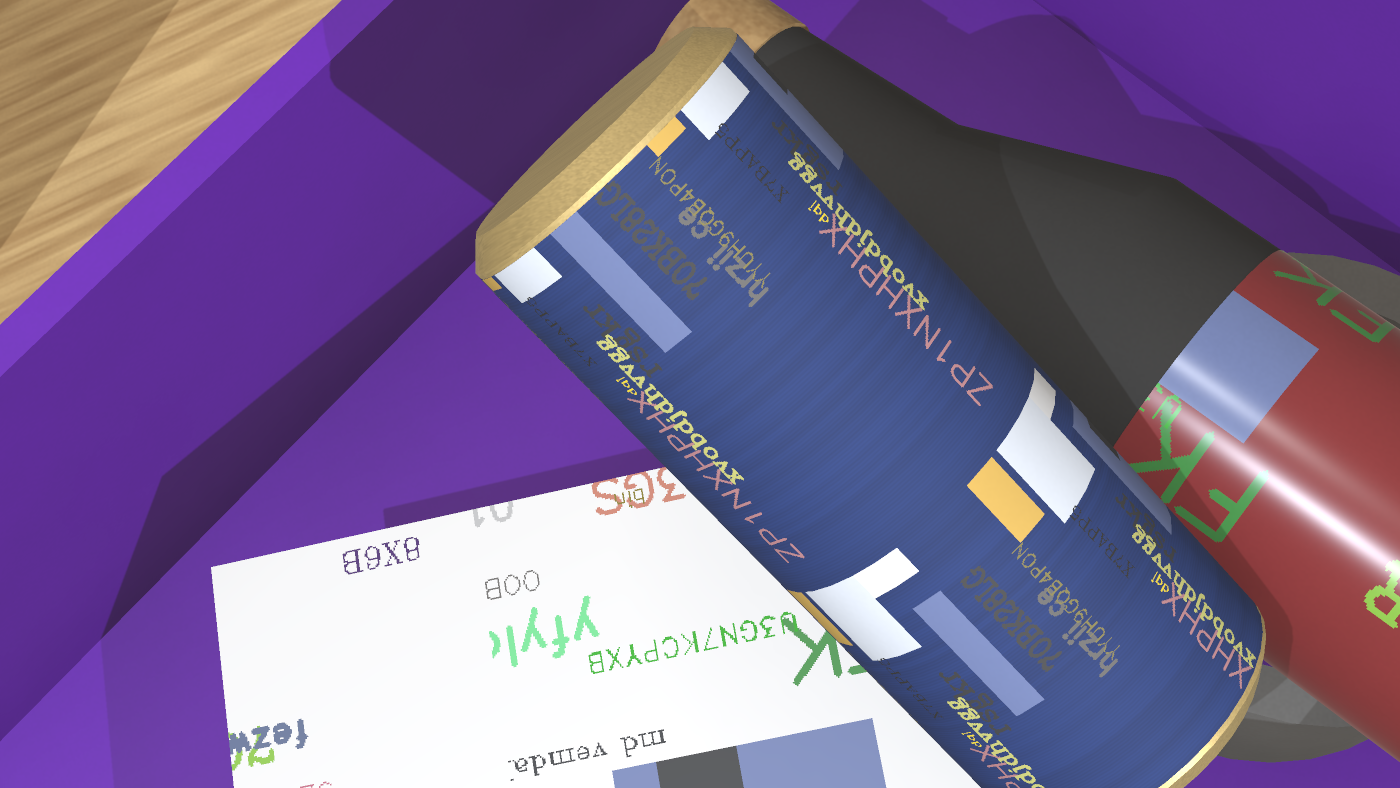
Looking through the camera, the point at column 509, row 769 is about 35cm away.
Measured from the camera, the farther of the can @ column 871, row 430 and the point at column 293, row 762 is the point at column 293, row 762.
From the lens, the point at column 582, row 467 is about 44cm away.
